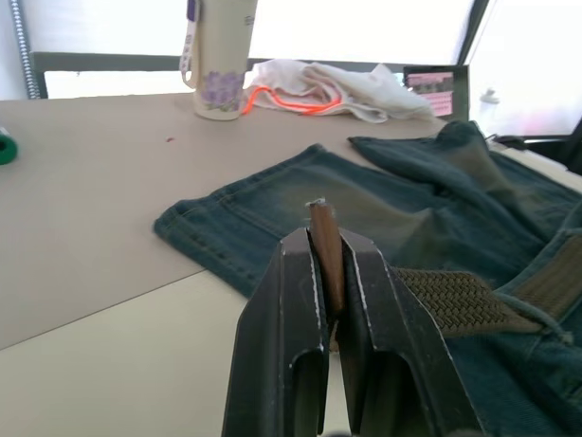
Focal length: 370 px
In terms of distance to the camera, between the spot at 369,333 and the spot at 352,173 the larger belongs to the spot at 352,173.
Of the spot at 514,171 and the spot at 157,211, the one nearer the lens is the spot at 157,211.
The front-to-back separation from the spot at 322,218 back to the spot at 381,183 is 13.4 inches.
The distance separating the spot at 352,173 and the spot at 322,218 is roughly 14.4 inches.
The spot at 189,71 appears at a camera distance of 19.6 inches.
The segment joining the spot at 189,71 and the spot at 514,171 has a length of 19.6 inches.
The estimated distance from the spot at 381,183 to the spot at 369,333 is 14.9 inches.
